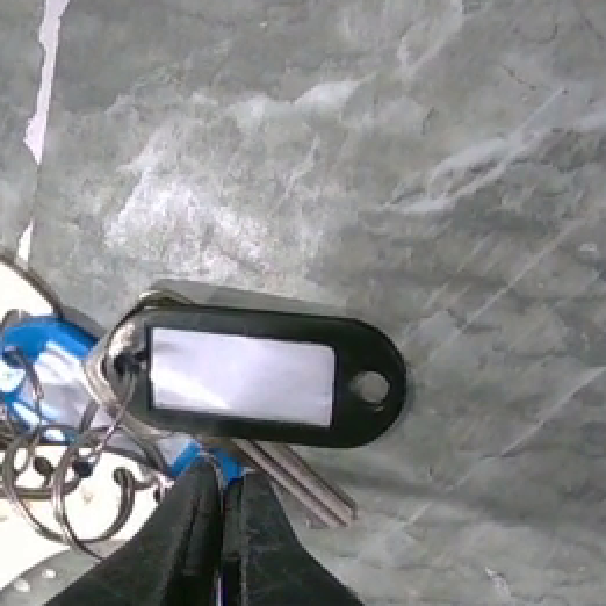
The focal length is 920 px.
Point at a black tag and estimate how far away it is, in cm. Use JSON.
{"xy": [217, 372], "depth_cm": 14.9}
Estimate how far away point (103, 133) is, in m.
0.14
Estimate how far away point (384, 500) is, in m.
0.16
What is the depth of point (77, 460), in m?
0.16
